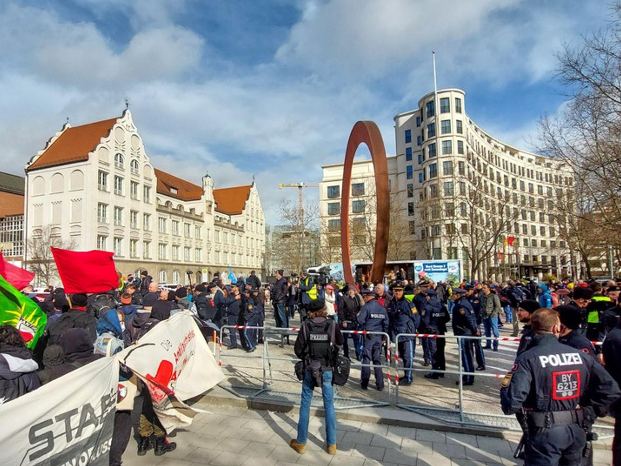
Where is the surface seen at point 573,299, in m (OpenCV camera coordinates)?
(5.79, 1.46, 9.18)

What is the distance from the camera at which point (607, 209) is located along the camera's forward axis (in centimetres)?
2188

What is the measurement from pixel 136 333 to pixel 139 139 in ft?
180

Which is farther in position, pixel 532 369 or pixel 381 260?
pixel 381 260

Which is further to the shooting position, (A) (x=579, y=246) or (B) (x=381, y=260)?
(A) (x=579, y=246)

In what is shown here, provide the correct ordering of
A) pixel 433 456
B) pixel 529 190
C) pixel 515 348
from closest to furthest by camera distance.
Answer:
pixel 433 456 < pixel 515 348 < pixel 529 190

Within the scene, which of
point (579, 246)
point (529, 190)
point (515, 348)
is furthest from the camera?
point (529, 190)

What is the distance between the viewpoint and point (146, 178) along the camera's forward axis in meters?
55.5

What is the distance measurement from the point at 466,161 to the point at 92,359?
38.6 metres

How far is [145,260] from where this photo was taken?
52892mm

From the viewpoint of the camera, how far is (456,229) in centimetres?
3483

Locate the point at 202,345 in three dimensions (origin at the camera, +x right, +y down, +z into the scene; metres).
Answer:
(-1.91, 1.99, 7.39)

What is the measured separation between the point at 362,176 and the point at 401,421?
6513cm

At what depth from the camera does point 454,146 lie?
61202mm

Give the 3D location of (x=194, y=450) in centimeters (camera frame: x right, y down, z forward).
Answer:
(-150, 281, 542)

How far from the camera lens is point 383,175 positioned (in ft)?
50.1

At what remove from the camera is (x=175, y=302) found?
34.3 ft

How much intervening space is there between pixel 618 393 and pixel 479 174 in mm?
32269

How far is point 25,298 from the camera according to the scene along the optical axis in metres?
6.35

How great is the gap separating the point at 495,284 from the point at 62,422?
1876cm

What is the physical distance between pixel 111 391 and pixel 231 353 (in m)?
7.80

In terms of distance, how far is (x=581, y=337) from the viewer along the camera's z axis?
4267 millimetres
